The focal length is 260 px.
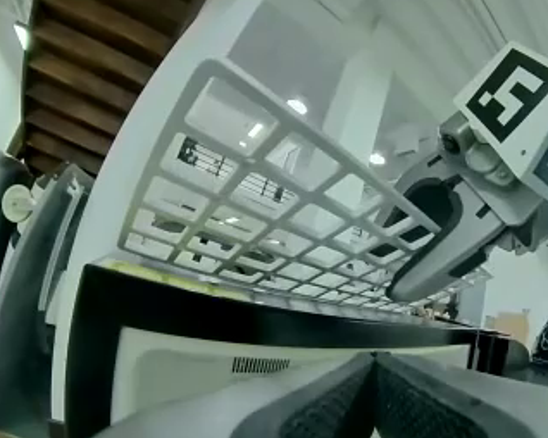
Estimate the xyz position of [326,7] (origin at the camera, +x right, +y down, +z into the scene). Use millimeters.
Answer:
(214, -1238, 1287)

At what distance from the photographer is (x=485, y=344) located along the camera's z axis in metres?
0.25

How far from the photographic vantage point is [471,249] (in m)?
0.13

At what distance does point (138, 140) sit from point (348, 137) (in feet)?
3.15

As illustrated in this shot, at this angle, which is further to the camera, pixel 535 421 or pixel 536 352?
pixel 536 352

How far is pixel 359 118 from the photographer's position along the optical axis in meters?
1.28

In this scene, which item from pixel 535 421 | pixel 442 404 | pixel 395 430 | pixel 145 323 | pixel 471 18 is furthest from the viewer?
pixel 471 18

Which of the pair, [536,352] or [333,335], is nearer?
[333,335]

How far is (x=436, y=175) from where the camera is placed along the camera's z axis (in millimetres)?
164

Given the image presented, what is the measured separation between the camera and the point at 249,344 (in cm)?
13.8

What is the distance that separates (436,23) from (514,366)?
6.835 ft

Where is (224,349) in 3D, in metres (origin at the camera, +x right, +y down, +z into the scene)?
(-0.028, 0.066, 0.132)

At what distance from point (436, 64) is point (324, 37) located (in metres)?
0.87

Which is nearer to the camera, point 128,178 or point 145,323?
point 145,323

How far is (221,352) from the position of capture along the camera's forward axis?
0.432 ft

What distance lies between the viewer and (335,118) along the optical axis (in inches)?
53.83

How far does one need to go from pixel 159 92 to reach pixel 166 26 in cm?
101.3

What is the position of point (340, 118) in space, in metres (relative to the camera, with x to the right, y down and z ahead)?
(0.327, -0.542, 1.310)

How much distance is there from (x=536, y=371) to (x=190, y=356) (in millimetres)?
2435

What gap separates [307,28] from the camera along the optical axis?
4.724 ft

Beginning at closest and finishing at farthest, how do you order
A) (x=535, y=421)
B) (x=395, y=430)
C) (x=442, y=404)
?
(x=535, y=421), (x=442, y=404), (x=395, y=430)

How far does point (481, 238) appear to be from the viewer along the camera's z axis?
123 millimetres

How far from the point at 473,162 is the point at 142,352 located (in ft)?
0.69
